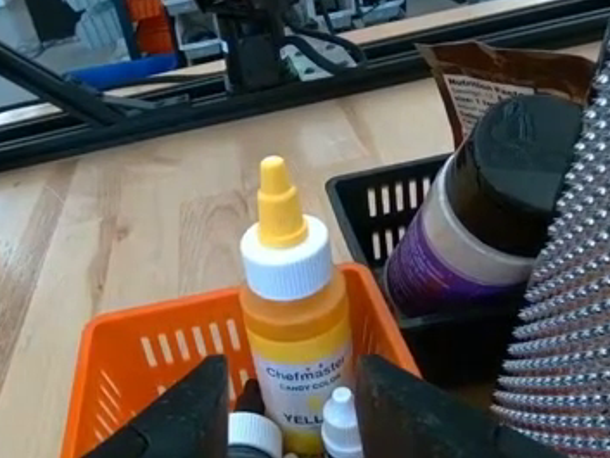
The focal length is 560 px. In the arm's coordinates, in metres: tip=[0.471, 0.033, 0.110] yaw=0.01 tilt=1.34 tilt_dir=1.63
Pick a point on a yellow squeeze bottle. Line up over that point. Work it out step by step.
Yellow squeeze bottle: at (292, 292)
Going straight down, the gripper lands: below the image
Gap right in the image ≈ 0.003 m
Gap up in the image ≈ 0.056 m
Image right, in the arm's axes = (cos(yaw), sin(yaw)) = (cos(0.01), sin(0.01)) = (1.000, 0.010)
Image up, in the arm's axes = (-sin(yaw), cos(yaw)) = (-0.010, 1.000)
Move = gap right * image right + gap up * image up = 0.003 * (1.000, 0.010) + 0.056 * (-0.010, 1.000) = (0.002, 0.056) m
New position = tip + move = (0.471, 0.033) + (0.002, 0.056) = (0.473, 0.089) m
Length of the move = sqrt(0.002^2 + 0.056^2) = 0.056 m
Already lined up (within 0.02 m)? 0.056 >= 0.02, so no
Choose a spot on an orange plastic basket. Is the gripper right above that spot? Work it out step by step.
Orange plastic basket: at (147, 344)
Going straight down, the gripper lands: below the image
Gap right in the image ≈ -0.060 m
Gap up in the image ≈ 0.094 m
Image right, in the arm's axes = (cos(yaw), sin(yaw)) = (cos(0.01), sin(0.01)) = (1.000, 0.010)
Image up, in the arm's axes = (-sin(yaw), cos(yaw)) = (-0.010, 1.000)
Move = gap right * image right + gap up * image up = -0.060 * (1.000, 0.010) + 0.094 * (-0.010, 1.000) = (-0.061, 0.093) m
New position = tip + move = (0.471, 0.033) + (-0.061, 0.093) = (0.410, 0.126) m
Length of the move = sqrt((-0.061)^2 + 0.093^2) = 0.111 m
Lined up (within 0.02 m)? 0.111 >= 0.02, so no
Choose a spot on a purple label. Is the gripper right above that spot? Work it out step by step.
Purple label: at (427, 286)
Going straight down, the gripper lands: below the image
Gap right in the image ≈ 0.050 m
Gap up in the image ≈ 0.086 m
Image right, in the arm's axes = (cos(yaw), sin(yaw)) = (cos(0.01), sin(0.01)) = (1.000, 0.010)
Image up, in the arm's axes = (-sin(yaw), cos(yaw)) = (-0.010, 1.000)
Move = gap right * image right + gap up * image up = 0.050 * (1.000, 0.010) + 0.086 * (-0.010, 1.000) = (0.049, 0.086) m
New position = tip + move = (0.471, 0.033) + (0.049, 0.086) = (0.520, 0.119) m
Length of the move = sqrt(0.049^2 + 0.086^2) = 0.099 m
Lined up (within 0.02 m)? 0.099 >= 0.02, so no
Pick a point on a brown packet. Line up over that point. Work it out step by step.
Brown packet: at (484, 73)
Going straight down, the gripper lands: below the image
Gap right in the image ≈ 0.084 m
Gap up in the image ≈ 0.133 m
Image right, in the arm's axes = (cos(yaw), sin(yaw)) = (cos(0.01), sin(0.01)) = (1.000, 0.010)
Image up, in the arm's axes = (-sin(yaw), cos(yaw)) = (-0.010, 1.000)
Move = gap right * image right + gap up * image up = 0.084 * (1.000, 0.010) + 0.133 * (-0.010, 1.000) = (0.083, 0.134) m
New position = tip + move = (0.471, 0.033) + (0.083, 0.134) = (0.554, 0.167) m
Length of the move = sqrt(0.083^2 + 0.134^2) = 0.158 m
Already lined up (within 0.02 m)? 0.158 >= 0.02, so no
